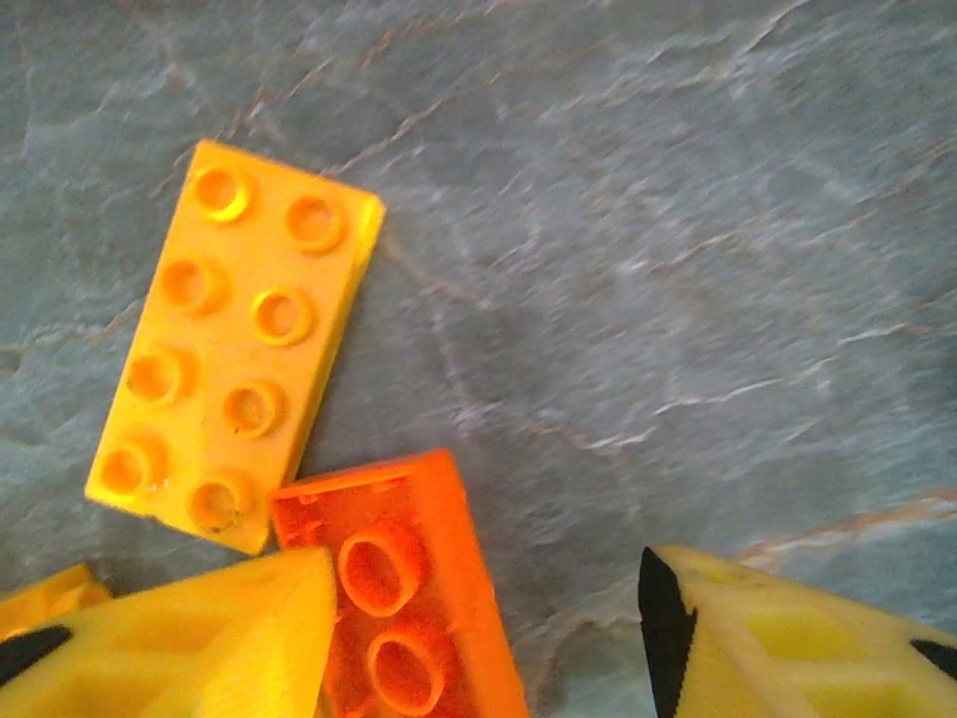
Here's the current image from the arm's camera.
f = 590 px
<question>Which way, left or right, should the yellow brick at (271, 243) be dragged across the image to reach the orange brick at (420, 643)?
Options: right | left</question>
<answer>right</answer>
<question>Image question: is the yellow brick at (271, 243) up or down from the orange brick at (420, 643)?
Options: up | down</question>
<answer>up</answer>
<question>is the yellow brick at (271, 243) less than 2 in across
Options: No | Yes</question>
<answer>Yes</answer>
